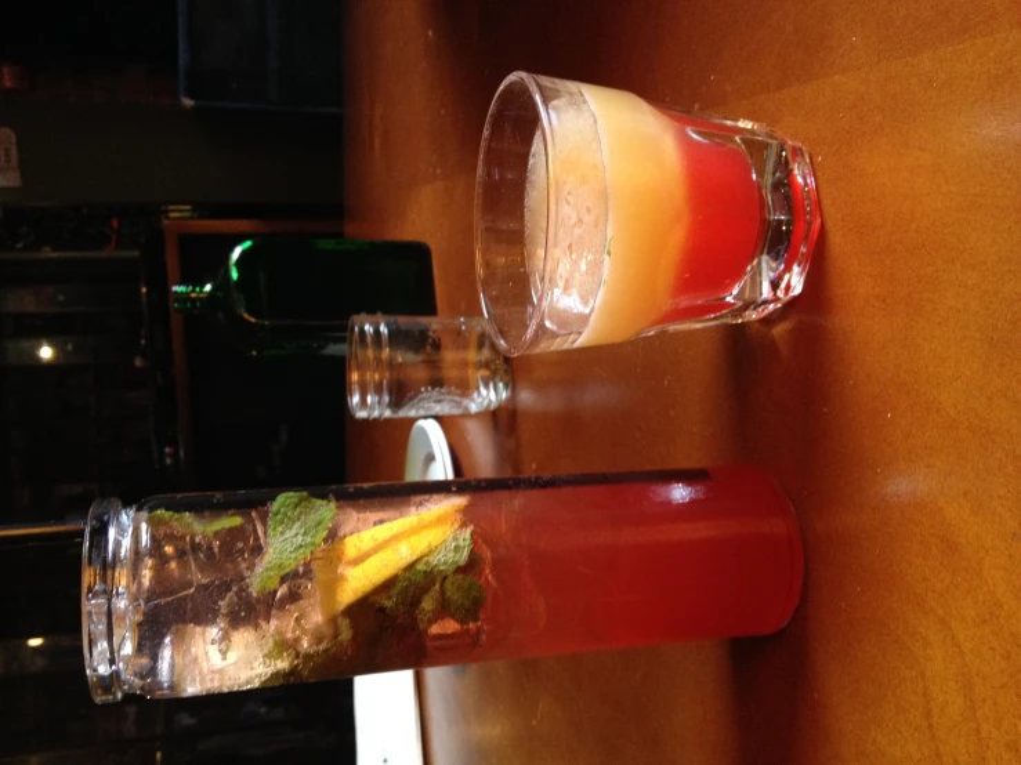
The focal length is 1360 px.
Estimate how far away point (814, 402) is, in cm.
40.7
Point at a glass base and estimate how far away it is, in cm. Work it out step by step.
Location: (777, 236)
Endpoints: (735, 322), (799, 145)
Size in the image = sqrt((799 - 735)^2 + (322 - 145)^2) = 188 px
Actual size: about 5.7 cm
Distance from the camera = focal length * actual size / size in the image = 1360 * 5.7 / 188 = 41.2 cm
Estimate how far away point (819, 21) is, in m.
0.404
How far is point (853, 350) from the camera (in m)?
0.392
